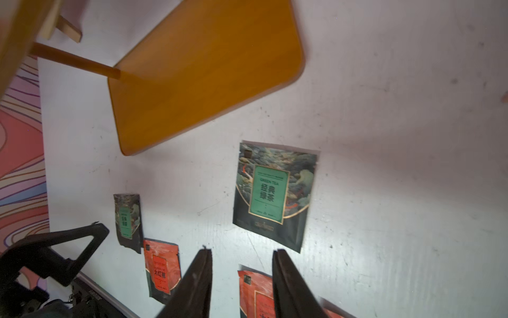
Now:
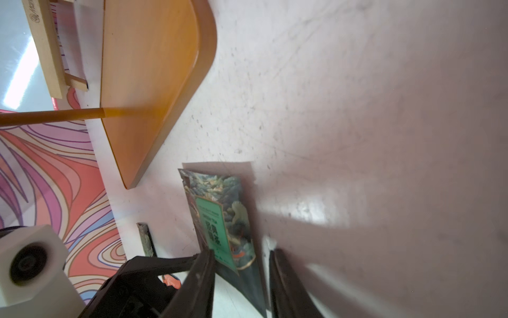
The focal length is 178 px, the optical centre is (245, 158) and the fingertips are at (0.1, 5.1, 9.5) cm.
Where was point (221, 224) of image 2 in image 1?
[283, 185]
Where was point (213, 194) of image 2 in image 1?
[279, 165]
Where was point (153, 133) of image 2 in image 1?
[209, 111]
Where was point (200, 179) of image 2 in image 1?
[272, 152]
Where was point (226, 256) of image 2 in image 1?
[275, 209]
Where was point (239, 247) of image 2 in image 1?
[294, 200]
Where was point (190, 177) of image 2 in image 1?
[255, 150]
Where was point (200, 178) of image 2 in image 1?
[272, 152]
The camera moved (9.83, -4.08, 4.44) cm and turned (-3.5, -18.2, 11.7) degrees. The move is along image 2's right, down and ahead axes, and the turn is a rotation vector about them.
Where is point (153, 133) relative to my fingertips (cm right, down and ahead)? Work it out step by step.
Same point in image 1: (209, 111)
Lens distortion: small
With the camera's turn undone = (209, 111) rotated by (3.5, 18.2, -11.7) degrees = (256, 103)
Disparity in x = 256 - 153 = 103 px
Pixels from centre = 256 - 245 = 11 px
Depth = (focal length * move right - pixels from centre * move ahead) / disparity = (178 * 9.83 - 11 * 4.44) / 103 = (1749.74 - 48.84) / 103 = 1700.9 / 103 = 16.5 cm
Right of the camera = (x - centre x) * depth / focal length = (153 - 245) * 16.5 / 178 = -8.5 cm
Down from the camera = (y - centre y) * depth / focal length = (133 - 158) * 16.5 / 178 = -2.3 cm
From the fingertips = (right, down, depth) - fingertips = (-8.5, -2.3, 16.5) - (0.1, 5.1, 9.5) = (-8.6, -7.4, 7.0) cm
Between the fingers? no
